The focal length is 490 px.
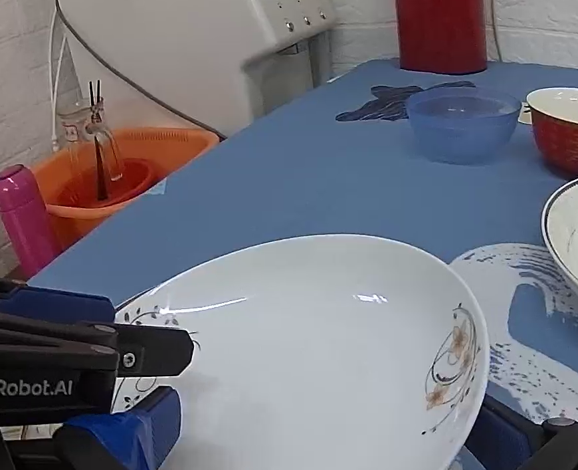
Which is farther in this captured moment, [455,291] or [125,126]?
[125,126]

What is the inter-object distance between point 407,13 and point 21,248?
634 mm

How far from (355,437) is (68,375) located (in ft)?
0.271

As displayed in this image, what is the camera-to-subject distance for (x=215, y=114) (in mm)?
776

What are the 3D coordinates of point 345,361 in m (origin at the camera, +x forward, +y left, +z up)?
(0.160, -0.019, -0.042)

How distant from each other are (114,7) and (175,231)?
23.10 inches

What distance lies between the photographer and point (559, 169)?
0.360 meters

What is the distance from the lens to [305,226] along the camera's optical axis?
336 mm

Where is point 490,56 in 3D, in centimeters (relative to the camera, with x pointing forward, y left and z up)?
(73.6, -32.7, 30.2)

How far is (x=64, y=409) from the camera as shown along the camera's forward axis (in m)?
0.106

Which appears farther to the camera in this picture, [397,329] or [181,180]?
[181,180]

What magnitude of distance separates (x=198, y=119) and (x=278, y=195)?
1.524 feet

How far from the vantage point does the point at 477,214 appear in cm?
31.6

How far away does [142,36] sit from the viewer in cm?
75.8

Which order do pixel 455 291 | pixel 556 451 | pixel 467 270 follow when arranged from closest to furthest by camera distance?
pixel 556 451 < pixel 455 291 < pixel 467 270

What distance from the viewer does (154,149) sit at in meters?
0.849

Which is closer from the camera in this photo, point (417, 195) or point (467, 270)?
point (467, 270)

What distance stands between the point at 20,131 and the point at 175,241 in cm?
72.8

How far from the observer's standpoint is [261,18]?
65.4 cm

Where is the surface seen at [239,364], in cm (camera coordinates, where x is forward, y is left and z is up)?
(17.0, 1.8, -4.5)

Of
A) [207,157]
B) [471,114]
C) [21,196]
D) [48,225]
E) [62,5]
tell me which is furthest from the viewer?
[62,5]

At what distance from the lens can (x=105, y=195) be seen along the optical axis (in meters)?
0.760

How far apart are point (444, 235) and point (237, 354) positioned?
0.178 meters
